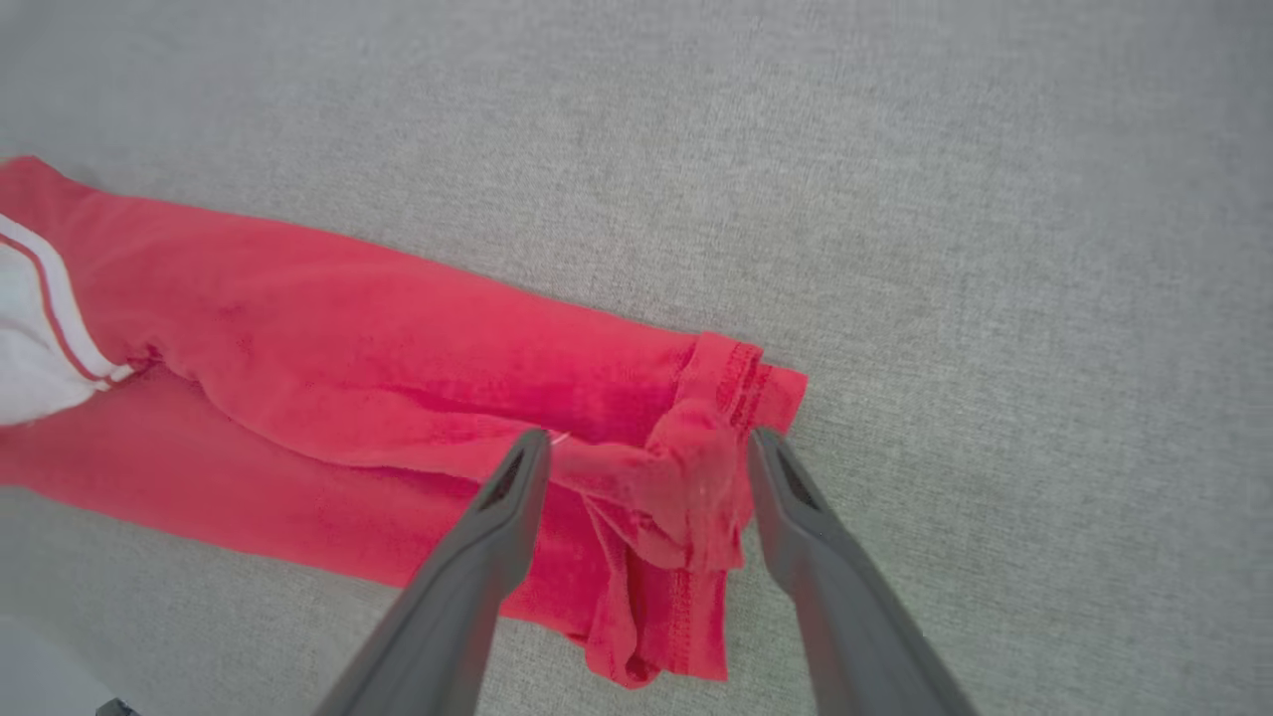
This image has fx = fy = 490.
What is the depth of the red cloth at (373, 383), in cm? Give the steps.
Real span ≈ 12.3 cm
Edge pixels: (325, 568), (407, 255)
Span in the image = √((407 - 325)² + (568 - 255)²) = 324 px
Distance = focal length · real span / span in the image = 490 · 12.3 / 324 = 18.6 cm
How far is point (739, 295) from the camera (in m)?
0.181
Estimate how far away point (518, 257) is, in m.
0.200
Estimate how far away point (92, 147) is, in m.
0.282
